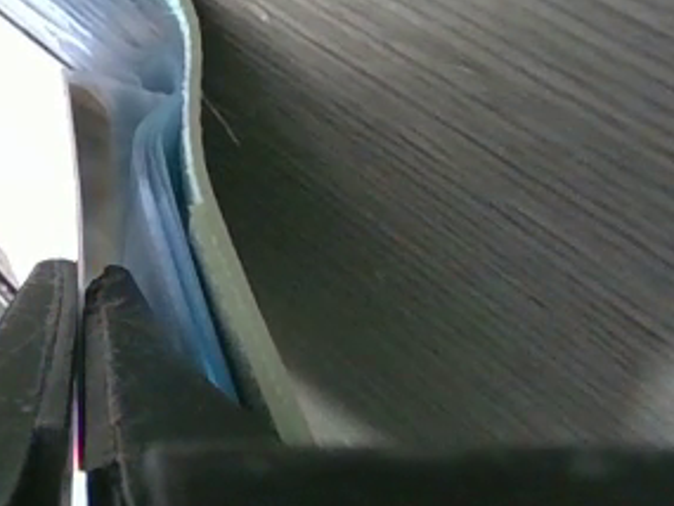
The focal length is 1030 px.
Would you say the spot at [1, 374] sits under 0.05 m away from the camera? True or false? False
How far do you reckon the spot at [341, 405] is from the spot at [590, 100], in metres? 0.099 m
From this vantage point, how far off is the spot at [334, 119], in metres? 0.133 m
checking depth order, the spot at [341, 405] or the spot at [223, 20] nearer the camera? The spot at [223, 20]
